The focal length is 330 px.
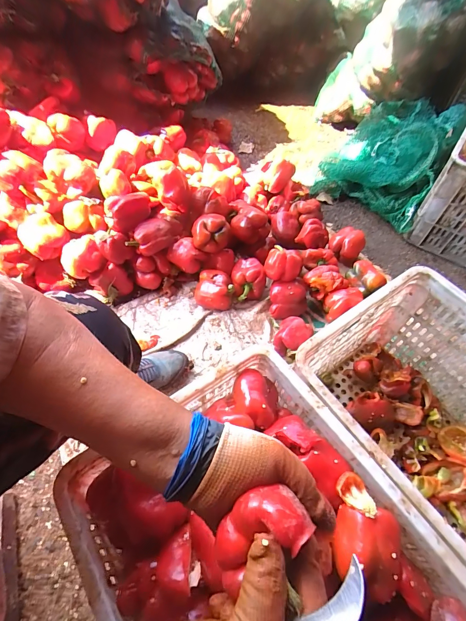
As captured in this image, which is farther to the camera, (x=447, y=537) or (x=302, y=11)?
(x=302, y=11)

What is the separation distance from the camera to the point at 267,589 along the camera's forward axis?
8.50 inches

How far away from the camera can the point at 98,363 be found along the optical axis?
281mm

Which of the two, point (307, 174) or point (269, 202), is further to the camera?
point (307, 174)

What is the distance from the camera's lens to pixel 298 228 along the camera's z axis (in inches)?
39.53

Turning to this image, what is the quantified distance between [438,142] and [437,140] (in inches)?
0.52

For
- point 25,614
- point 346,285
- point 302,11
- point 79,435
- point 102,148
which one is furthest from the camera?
point 302,11

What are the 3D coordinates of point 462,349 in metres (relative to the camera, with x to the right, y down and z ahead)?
(0.455, 0.076, 0.656)

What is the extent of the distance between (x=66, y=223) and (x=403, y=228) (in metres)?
0.995

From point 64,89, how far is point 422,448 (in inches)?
50.58

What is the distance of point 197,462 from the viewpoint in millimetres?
265

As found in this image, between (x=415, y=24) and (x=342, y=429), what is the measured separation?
1.270m

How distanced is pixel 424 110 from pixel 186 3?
1.061 meters

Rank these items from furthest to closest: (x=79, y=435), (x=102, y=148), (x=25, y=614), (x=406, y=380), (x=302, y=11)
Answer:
(x=302, y=11), (x=102, y=148), (x=406, y=380), (x=25, y=614), (x=79, y=435)

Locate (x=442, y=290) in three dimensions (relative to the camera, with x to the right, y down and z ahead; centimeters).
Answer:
(39.9, -3.8, 63.0)

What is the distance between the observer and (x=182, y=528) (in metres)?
0.413

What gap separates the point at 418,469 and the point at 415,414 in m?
0.114

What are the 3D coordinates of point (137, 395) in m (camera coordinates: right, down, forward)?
(-0.079, 0.071, 0.276)

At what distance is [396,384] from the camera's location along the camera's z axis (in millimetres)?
753

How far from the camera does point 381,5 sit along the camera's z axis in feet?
3.887

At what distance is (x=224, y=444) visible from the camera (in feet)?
0.896

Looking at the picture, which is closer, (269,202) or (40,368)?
(40,368)

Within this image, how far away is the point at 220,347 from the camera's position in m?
0.850
